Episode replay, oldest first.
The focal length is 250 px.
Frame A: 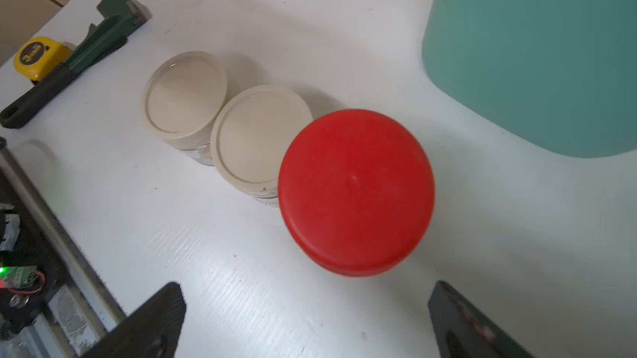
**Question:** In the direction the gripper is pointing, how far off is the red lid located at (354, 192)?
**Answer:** Around 3.9 centimeters.

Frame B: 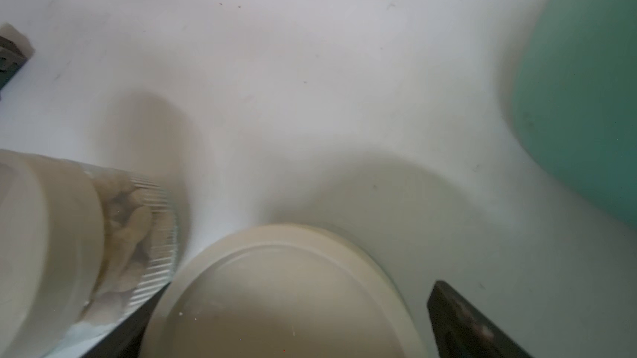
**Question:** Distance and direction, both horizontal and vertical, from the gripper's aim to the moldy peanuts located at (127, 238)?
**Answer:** 8.1 centimeters left and 0.6 centimeters up.

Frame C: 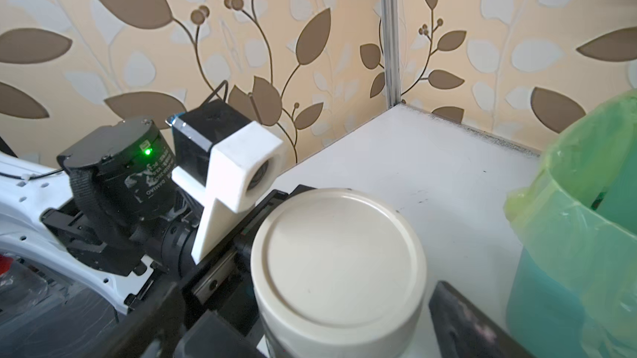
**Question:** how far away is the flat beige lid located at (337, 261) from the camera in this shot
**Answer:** Around 11.5 centimeters.

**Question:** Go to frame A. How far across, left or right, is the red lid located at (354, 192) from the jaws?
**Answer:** 2.4 centimeters right.

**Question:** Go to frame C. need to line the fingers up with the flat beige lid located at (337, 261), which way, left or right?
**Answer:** Right.

